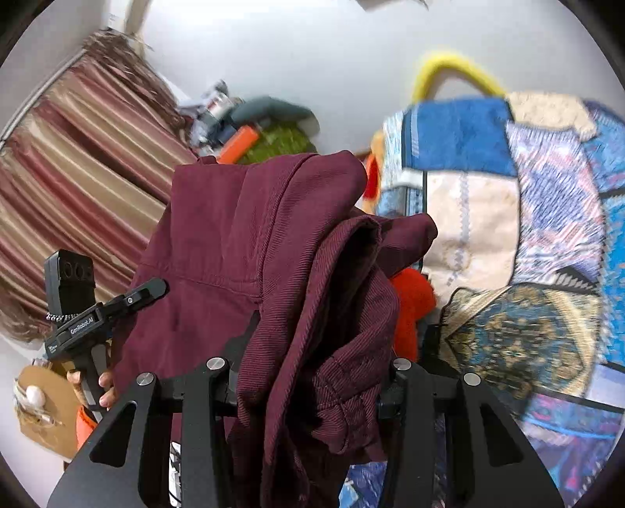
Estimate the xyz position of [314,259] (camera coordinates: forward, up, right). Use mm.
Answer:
(78, 0, 3)

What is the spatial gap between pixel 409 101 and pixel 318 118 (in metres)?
0.582

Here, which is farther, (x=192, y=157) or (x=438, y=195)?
(x=192, y=157)

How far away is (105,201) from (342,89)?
161.1 cm

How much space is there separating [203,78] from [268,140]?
2.588 ft

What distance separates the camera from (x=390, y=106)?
40.58 inches

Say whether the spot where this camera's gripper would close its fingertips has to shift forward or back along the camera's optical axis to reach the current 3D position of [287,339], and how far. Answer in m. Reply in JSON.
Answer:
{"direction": "back", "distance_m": 0.057}

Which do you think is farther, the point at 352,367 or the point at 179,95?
the point at 179,95

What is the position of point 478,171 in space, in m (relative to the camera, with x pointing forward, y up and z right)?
(0.282, 0.133, 0.266)

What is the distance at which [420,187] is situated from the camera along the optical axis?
0.325m

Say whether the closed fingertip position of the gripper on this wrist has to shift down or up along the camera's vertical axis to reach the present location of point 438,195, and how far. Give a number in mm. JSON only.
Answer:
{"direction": "up", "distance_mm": 130}

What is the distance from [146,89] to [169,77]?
243mm

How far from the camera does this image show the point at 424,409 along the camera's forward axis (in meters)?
0.051

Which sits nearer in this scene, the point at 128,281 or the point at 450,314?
the point at 450,314

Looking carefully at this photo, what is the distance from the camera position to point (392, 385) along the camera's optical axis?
6.9 centimetres

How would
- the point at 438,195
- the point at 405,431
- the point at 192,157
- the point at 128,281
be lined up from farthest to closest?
the point at 192,157, the point at 128,281, the point at 438,195, the point at 405,431

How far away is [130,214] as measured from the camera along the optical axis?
4.186 feet

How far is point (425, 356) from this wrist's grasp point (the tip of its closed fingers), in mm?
206

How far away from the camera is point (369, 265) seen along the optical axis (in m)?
0.084

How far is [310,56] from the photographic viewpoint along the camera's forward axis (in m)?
0.932

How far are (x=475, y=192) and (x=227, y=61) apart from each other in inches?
62.60

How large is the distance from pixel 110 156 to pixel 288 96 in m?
1.263

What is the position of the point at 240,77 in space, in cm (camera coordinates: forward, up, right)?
(119.7, 116.5, -41.2)

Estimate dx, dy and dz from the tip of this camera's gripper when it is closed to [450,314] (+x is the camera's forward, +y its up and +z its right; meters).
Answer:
(0.132, -0.035, 0.185)

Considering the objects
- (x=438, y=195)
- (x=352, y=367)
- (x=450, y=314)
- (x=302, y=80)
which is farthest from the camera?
(x=302, y=80)

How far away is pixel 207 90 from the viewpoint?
1.360 meters

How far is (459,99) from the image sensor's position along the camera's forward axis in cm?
31.1
